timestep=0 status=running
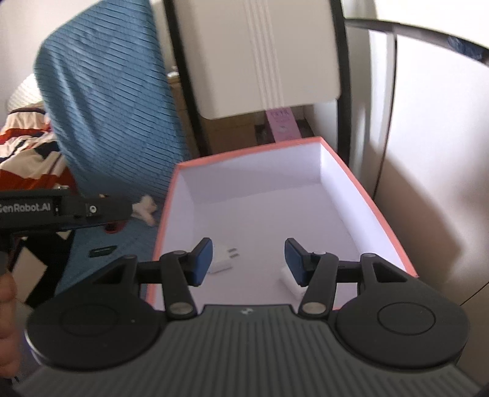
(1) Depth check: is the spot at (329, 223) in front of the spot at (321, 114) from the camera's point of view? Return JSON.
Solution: {"estimate": true}
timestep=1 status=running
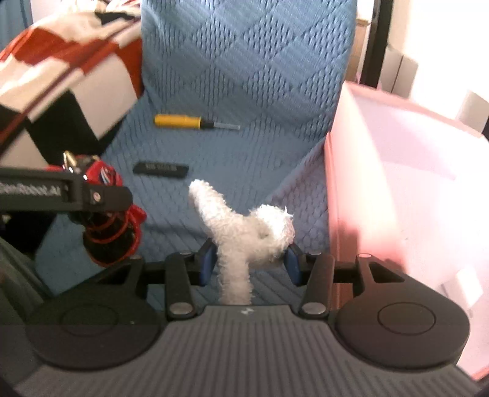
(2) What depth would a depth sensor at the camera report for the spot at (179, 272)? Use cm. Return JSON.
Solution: {"estimate_cm": 7.9}
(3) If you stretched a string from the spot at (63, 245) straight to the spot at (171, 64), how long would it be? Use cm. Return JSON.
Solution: {"estimate_cm": 31.3}
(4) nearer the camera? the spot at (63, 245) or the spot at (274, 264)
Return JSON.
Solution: {"estimate": "spot at (274, 264)"}
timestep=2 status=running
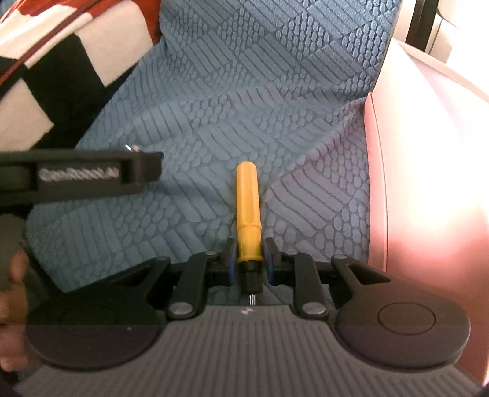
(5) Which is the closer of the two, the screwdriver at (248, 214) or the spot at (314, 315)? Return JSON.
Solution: {"estimate": "spot at (314, 315)"}
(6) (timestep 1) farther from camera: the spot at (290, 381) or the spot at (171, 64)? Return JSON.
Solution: {"estimate": "spot at (171, 64)"}
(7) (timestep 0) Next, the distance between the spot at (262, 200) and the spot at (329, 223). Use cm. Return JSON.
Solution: {"estimate_cm": 14.1}
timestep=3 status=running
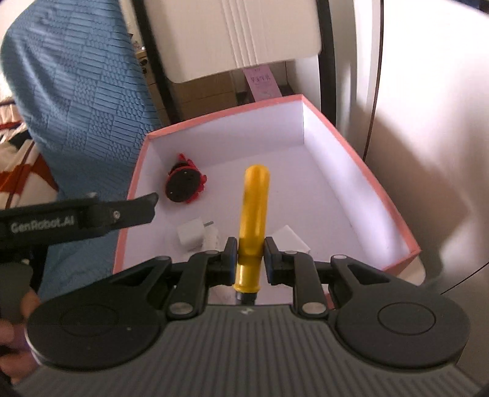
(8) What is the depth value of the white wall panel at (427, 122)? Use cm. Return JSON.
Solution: {"estimate_cm": 24.9}
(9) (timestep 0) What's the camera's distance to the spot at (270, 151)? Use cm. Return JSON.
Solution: {"estimate_cm": 41.9}
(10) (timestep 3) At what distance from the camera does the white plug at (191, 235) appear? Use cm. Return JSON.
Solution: {"estimate_cm": 30.9}
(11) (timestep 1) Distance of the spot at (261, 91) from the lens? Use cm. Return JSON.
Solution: {"estimate_cm": 32.0}
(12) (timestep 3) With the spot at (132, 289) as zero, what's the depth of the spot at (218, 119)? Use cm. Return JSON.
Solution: {"estimate_cm": 30.5}
